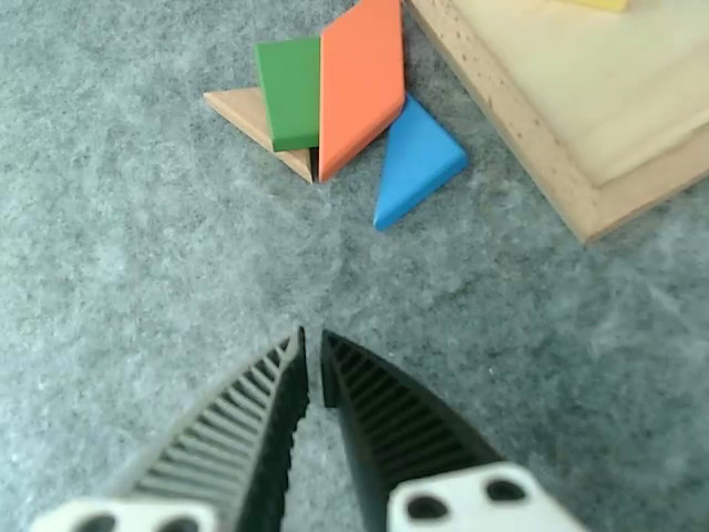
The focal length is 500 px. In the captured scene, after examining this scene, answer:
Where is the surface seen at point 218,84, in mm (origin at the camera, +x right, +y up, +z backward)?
(-43, 60, -174)

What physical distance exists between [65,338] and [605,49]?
7.17 inches

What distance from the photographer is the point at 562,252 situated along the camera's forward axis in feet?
0.45

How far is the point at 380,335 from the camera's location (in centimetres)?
14.0

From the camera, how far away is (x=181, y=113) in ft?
0.56

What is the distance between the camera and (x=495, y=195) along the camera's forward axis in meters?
0.14

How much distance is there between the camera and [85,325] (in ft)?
0.52

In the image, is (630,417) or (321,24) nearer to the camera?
(630,417)

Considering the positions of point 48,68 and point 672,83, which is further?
point 48,68

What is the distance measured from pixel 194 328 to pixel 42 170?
0.08 metres

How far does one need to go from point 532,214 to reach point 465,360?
44mm

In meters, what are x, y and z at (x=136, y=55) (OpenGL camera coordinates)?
(-0.076, 0.075, -0.185)

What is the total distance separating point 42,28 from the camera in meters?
0.20

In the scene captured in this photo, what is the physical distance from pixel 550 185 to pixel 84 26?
182 millimetres

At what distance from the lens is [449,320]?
137 millimetres

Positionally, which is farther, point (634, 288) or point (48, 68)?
point (48, 68)

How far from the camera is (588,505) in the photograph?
0.410ft

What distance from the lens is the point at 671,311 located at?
0.421 feet

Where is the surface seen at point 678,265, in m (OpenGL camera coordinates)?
(0.086, -0.001, -0.130)

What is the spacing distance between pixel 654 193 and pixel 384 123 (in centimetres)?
7.2

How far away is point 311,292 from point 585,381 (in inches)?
2.97
